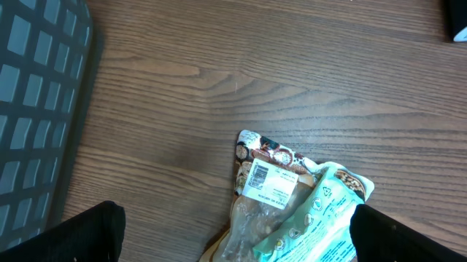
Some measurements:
1. How far sideways, vertically and forward or back is the basket near (36, 109) from the tool tip?
a. 166 mm to the right, 2 mm up and 114 mm forward
b. 166 mm to the left, 2 mm up and 114 mm forward
b. 166 mm to the left, 2 mm up and 114 mm forward
